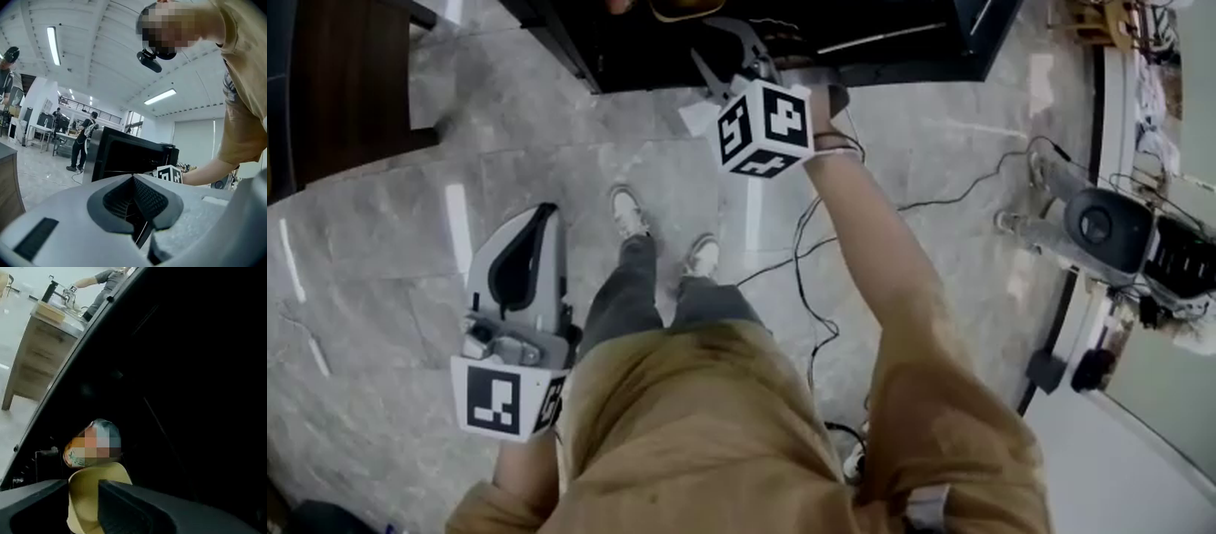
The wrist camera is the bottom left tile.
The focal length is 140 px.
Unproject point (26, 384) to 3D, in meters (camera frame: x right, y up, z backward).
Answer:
(-0.675, 0.123, -0.711)

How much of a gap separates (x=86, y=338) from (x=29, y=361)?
0.708 metres

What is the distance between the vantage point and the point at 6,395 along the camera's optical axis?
2.251 feet

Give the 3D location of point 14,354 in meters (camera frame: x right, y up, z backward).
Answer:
(-1.398, 0.630, -1.242)

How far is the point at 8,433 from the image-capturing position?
0.686m

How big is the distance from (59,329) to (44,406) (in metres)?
0.585

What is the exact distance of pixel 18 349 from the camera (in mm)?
541

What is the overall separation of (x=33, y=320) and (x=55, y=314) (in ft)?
0.447

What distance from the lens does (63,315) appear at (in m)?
0.622

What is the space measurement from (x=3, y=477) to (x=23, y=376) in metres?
0.603

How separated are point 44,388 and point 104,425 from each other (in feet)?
2.697

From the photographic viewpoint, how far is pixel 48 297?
71.5 centimetres

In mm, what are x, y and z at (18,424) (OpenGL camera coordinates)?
(-861, -176, -794)

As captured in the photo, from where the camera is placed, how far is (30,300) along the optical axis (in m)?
3.394

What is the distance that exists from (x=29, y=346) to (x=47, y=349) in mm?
97

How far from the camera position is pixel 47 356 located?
66.4 centimetres

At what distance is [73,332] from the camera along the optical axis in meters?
0.696

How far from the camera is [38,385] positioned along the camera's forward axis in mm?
767
